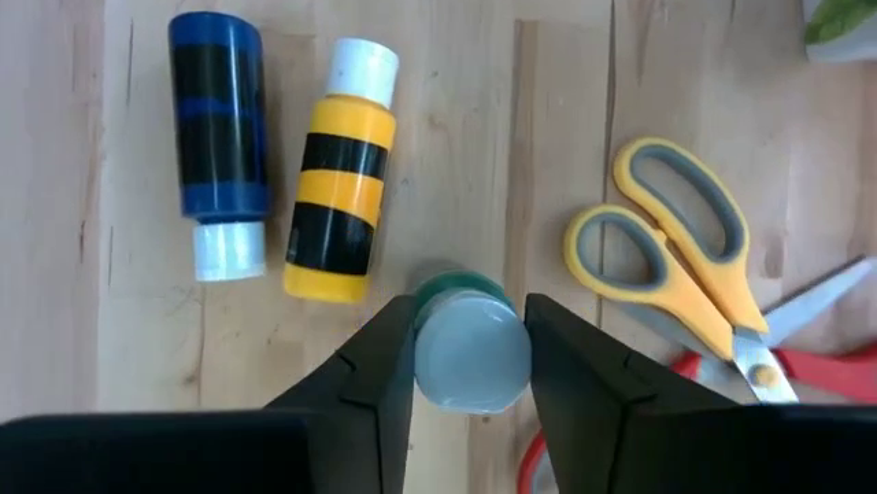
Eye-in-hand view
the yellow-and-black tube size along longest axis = 0.10 metres
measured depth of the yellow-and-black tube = 0.17 metres
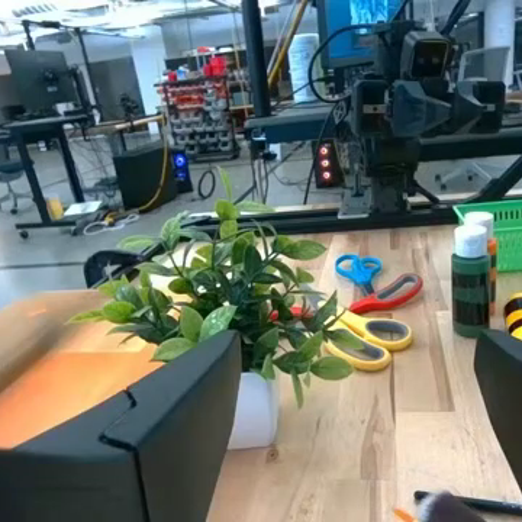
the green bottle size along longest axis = 0.10 metres
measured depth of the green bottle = 0.40 metres
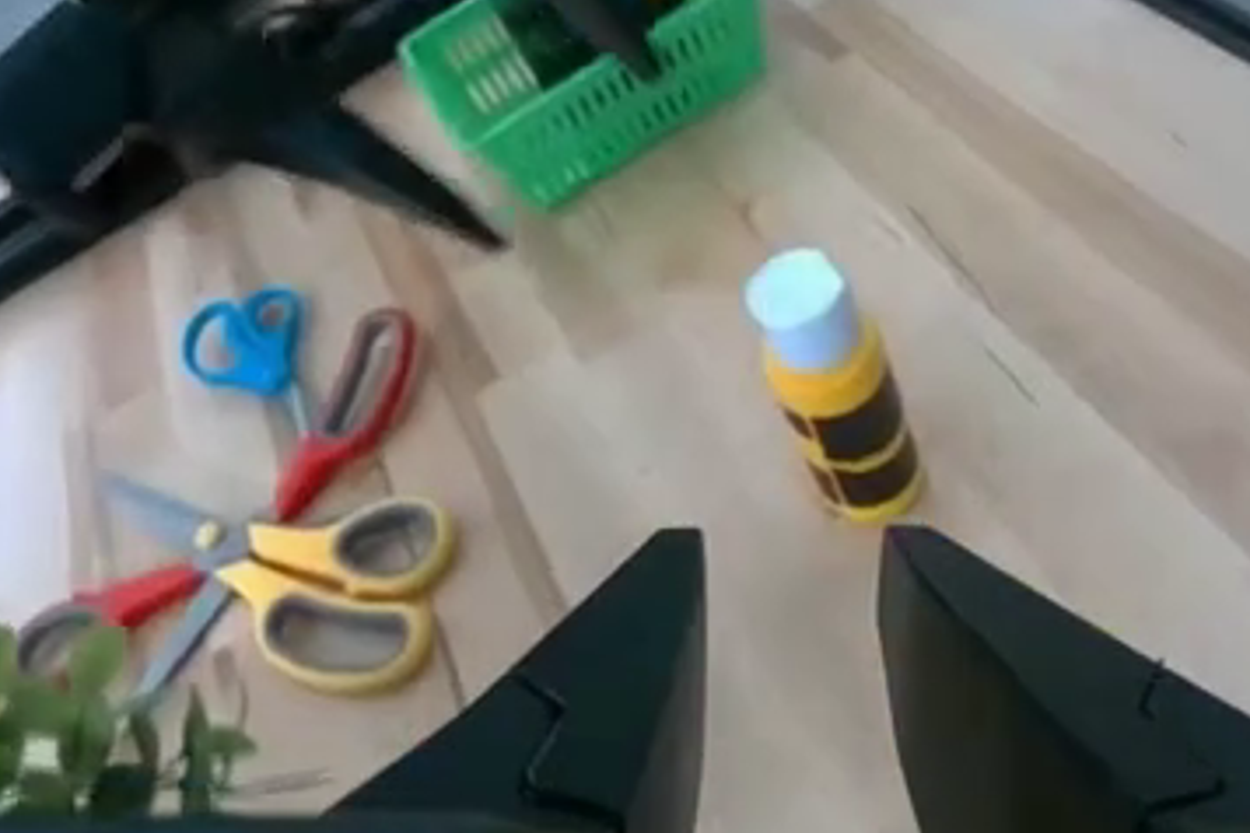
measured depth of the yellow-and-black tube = 0.30 metres
